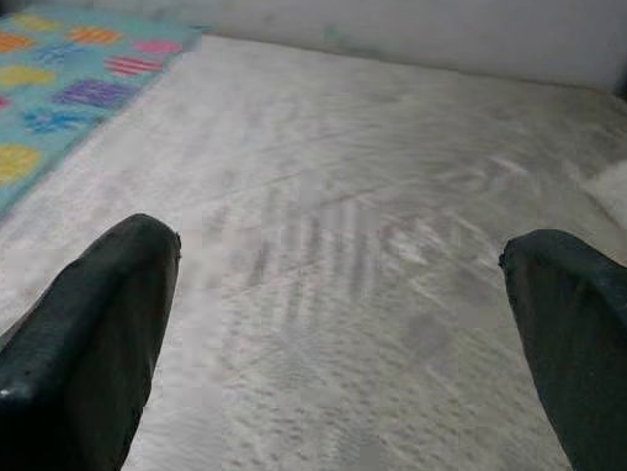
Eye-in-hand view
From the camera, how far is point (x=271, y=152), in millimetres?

It's about 879 mm away.

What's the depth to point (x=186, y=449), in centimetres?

About 42.7 cm.

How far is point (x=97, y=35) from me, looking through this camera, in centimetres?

Maybe 125.2 cm.

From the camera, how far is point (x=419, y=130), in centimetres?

Somewhere near 106.7 cm.

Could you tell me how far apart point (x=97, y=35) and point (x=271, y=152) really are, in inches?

About 27.8 in apart.

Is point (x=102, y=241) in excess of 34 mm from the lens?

Yes

